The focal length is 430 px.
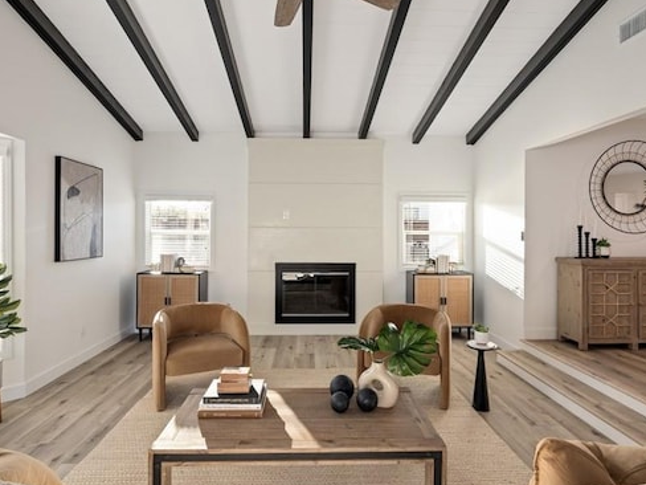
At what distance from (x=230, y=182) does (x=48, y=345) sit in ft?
10.2

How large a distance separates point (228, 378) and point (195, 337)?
5.23ft

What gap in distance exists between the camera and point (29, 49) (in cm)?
364

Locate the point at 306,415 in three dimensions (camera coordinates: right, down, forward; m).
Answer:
(-0.09, 0.91, 2.28)

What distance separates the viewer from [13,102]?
350 centimetres

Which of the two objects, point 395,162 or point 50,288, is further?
point 395,162

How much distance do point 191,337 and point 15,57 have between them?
272 cm

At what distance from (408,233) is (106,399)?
4315 millimetres

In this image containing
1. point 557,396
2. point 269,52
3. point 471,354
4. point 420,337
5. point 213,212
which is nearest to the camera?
point 420,337

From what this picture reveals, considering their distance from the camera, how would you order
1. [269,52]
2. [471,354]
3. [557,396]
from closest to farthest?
[557,396]
[269,52]
[471,354]

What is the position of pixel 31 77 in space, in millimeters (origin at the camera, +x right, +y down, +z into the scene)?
(-2518, -1422, 3680)

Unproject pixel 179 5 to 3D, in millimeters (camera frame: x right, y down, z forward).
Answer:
(-1204, -1978, 3597)

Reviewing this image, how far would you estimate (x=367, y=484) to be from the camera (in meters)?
2.36

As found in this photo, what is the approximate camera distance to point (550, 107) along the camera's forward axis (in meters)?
4.34

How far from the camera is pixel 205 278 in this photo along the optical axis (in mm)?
5926

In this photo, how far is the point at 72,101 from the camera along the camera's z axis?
4.32 m

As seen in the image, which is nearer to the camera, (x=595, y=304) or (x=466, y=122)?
(x=595, y=304)

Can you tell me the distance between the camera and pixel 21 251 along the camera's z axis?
367 centimetres

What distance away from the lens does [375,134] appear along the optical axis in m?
6.16

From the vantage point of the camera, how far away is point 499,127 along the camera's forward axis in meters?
5.42

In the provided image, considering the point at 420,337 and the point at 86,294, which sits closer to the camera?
the point at 420,337

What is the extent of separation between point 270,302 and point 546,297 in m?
3.43

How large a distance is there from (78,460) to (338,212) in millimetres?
4252
